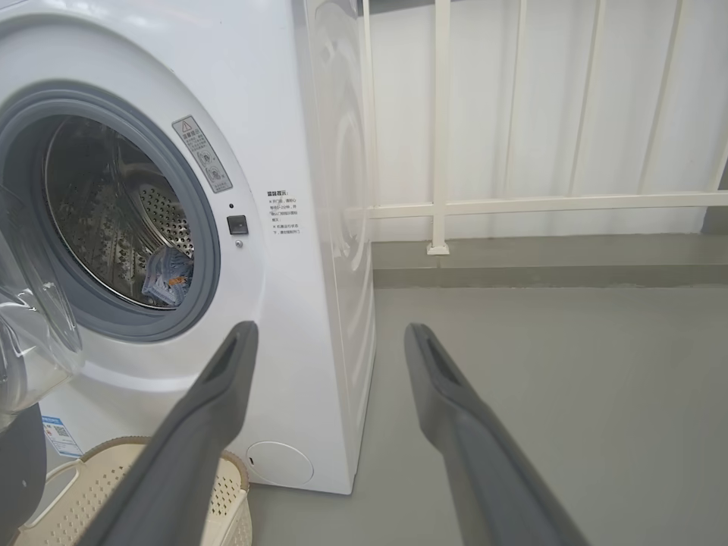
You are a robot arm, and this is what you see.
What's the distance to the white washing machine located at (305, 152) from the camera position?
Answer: ~371 millimeters
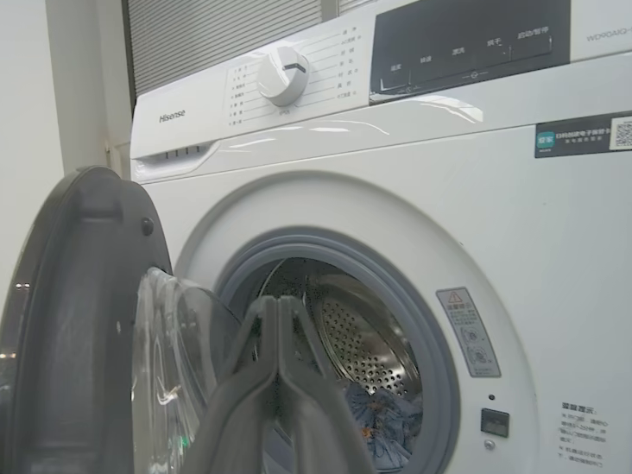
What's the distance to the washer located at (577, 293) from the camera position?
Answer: ~328 millimeters
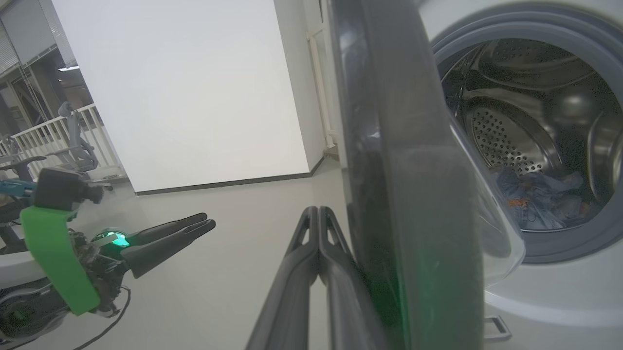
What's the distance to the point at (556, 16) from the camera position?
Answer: ~224 millimeters
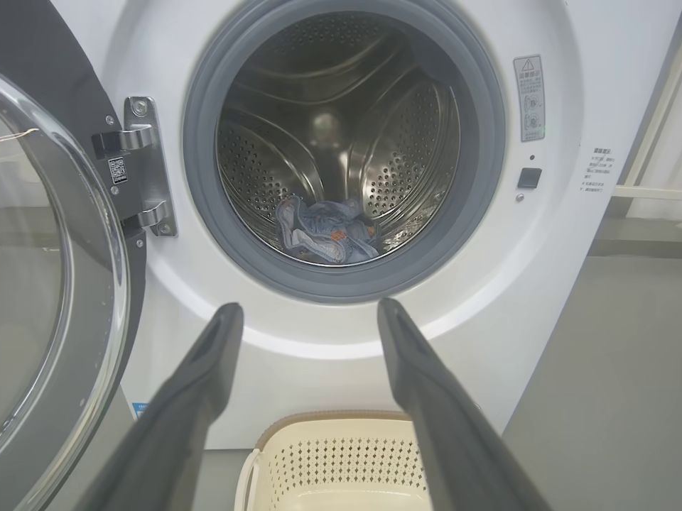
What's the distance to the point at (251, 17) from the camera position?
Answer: ~326 millimeters
